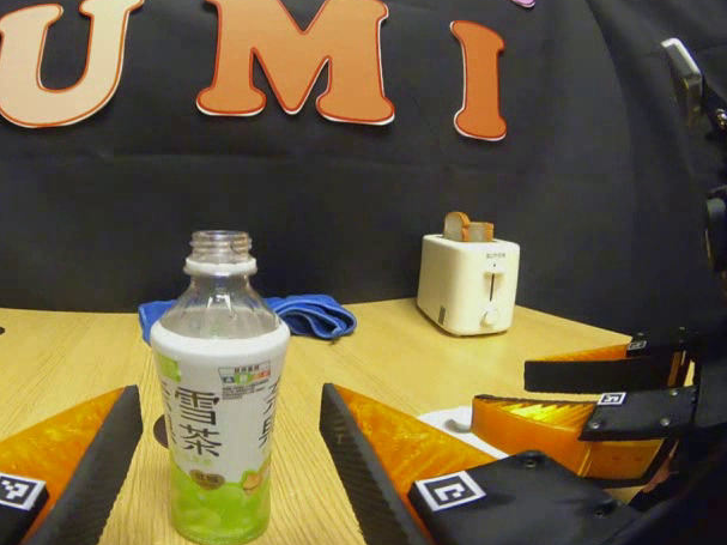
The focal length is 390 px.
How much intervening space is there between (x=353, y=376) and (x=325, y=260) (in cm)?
28.5

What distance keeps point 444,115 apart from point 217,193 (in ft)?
1.531

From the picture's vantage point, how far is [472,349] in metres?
0.535

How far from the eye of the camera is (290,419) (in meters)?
0.330

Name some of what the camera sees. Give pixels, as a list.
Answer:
- bottle [219,395]

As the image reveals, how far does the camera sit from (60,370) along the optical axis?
32.5 cm

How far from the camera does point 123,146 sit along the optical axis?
471mm

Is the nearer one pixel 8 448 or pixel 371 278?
pixel 8 448

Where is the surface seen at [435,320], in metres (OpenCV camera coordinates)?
(0.125, 0.091, 0.641)

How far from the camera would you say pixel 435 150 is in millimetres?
693

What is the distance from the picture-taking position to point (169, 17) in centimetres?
44.2

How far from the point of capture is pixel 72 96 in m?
0.412

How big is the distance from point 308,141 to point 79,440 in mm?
589

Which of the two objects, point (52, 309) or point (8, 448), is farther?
point (52, 309)

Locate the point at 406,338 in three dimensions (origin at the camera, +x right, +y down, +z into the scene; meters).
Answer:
(0.068, 0.110, 0.566)

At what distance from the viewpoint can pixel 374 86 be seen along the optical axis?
60.8 centimetres

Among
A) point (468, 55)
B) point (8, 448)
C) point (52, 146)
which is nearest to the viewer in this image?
point (8, 448)

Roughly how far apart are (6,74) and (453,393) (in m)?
0.857
